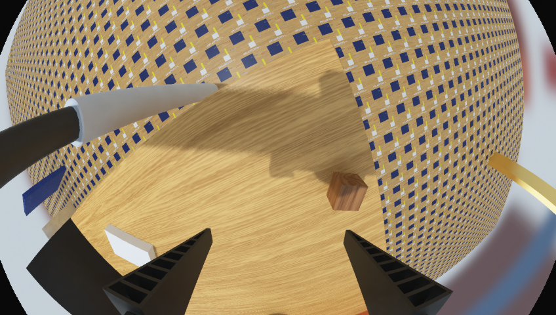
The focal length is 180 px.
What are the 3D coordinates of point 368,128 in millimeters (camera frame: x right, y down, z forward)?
(583, -189, 1084)

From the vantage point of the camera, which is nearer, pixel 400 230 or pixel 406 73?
pixel 406 73

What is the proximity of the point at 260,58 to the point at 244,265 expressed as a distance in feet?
3.18

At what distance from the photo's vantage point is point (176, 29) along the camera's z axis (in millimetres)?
809

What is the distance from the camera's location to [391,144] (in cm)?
113.1

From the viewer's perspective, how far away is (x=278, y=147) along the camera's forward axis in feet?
0.73

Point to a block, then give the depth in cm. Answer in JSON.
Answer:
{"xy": [346, 191], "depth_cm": 20.7}

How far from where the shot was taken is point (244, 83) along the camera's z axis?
0.19m

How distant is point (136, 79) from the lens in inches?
35.45

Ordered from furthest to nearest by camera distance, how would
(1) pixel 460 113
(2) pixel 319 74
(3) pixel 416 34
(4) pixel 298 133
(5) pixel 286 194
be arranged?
(1) pixel 460 113, (3) pixel 416 34, (5) pixel 286 194, (4) pixel 298 133, (2) pixel 319 74

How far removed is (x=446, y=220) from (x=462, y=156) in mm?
919

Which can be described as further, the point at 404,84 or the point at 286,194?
the point at 404,84

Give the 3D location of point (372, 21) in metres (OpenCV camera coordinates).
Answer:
(0.583, -0.843, 0.817)

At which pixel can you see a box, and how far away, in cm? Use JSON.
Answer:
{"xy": [130, 246], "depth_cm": 27.0}

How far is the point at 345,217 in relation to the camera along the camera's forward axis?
0.27 m

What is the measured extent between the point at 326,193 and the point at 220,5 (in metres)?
1.14

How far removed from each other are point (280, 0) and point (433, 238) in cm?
293.3

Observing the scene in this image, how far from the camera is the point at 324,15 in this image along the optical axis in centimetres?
81.8

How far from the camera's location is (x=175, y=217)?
0.26 meters
